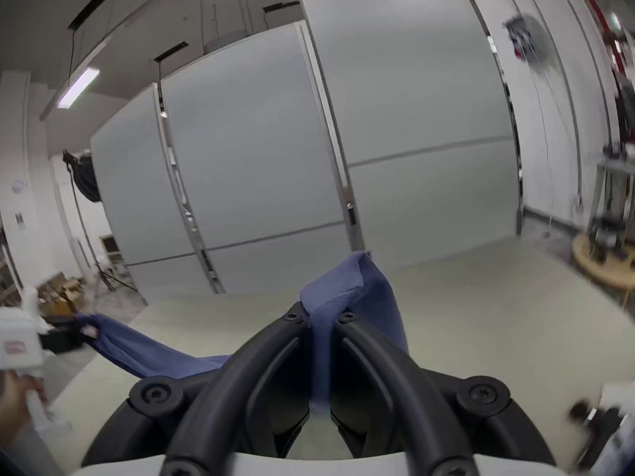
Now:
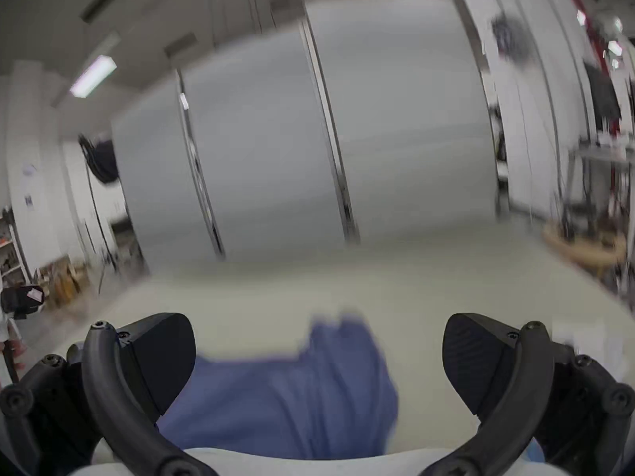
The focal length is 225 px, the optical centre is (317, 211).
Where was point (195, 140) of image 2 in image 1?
[174, 149]
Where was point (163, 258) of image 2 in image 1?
[152, 284]
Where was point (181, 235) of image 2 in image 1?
[167, 260]
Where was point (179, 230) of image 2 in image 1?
[164, 254]
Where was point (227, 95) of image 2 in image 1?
[209, 99]
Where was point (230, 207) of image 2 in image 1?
[219, 230]
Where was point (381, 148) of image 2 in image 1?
[394, 158]
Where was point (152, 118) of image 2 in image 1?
[127, 128]
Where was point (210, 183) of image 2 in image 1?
[194, 203]
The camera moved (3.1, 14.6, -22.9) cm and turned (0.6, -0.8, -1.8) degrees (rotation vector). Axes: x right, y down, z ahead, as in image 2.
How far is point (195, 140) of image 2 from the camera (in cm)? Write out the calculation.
Match in image 1: (174, 149)
Lens distortion: too large to triangulate
Depth ≈ 147.9 cm
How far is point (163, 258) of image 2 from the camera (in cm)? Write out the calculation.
Match in image 1: (152, 284)
Lens distortion: too large to triangulate
Depth ≈ 175.4 cm
